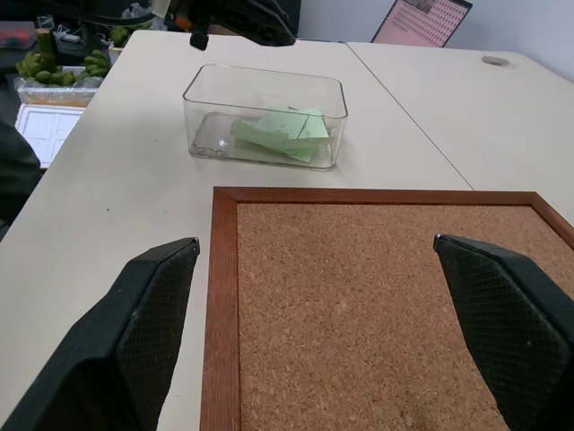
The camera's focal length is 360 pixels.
Measure the note at (x=286, y=134) to the surface at (x=171, y=186), straight line. Round it. It may not be in the frame, in which case answer 'not visible'. Answer: around 12 cm
The surface at (x=214, y=15) is how far from the camera? Round it. Answer: around 27 cm
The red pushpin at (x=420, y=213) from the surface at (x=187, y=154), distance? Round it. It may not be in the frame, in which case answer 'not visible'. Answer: not visible
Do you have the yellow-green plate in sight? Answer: no
Need the farther of the surface at (x=220, y=174) and the surface at (x=484, y=313) from the camera. Answer: the surface at (x=220, y=174)
